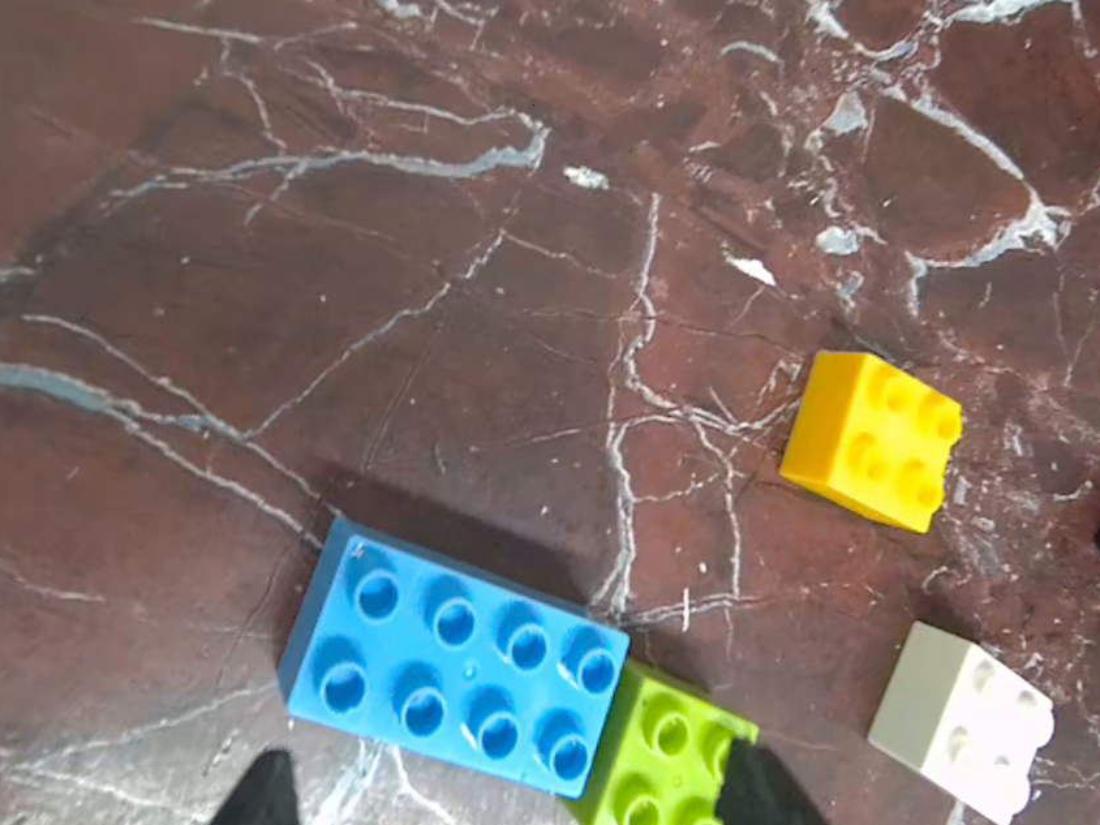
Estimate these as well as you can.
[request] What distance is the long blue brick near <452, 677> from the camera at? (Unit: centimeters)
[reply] 17
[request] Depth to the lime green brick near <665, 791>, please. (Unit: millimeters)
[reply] 184
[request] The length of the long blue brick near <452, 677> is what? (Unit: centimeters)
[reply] 7
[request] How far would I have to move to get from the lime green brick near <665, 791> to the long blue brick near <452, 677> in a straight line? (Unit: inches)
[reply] 2
